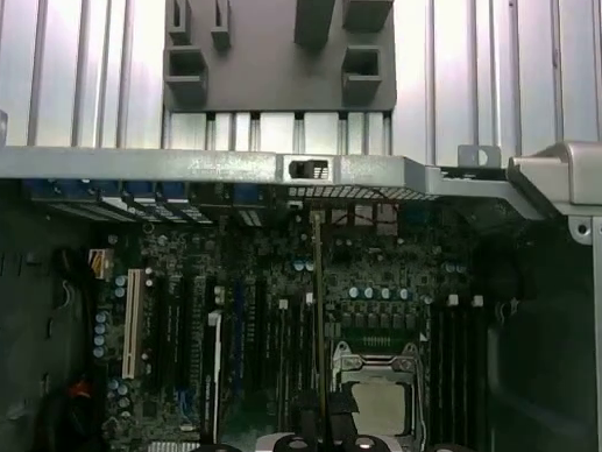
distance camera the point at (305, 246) Approximately 0.385 m.
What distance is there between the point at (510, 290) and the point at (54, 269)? It's about 0.333 m.
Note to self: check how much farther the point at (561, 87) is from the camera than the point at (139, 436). I'd say 0.066 m.
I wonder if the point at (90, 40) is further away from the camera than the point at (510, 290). Yes
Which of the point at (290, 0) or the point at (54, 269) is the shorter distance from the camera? The point at (54, 269) is the nearer one.
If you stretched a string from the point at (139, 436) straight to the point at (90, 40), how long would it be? Looks like 0.349 m.
